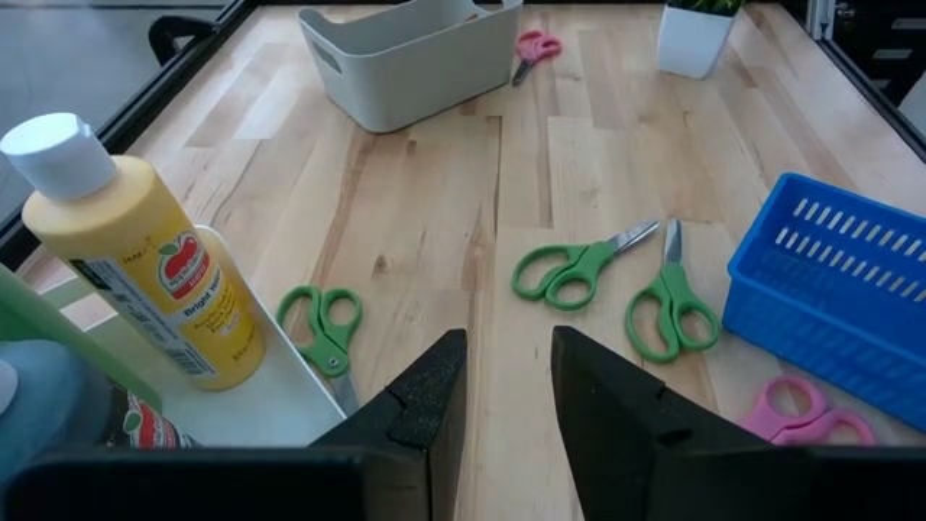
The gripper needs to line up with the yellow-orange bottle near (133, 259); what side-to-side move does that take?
Left 15 cm.
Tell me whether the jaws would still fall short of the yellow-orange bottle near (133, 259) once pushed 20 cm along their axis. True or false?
False.
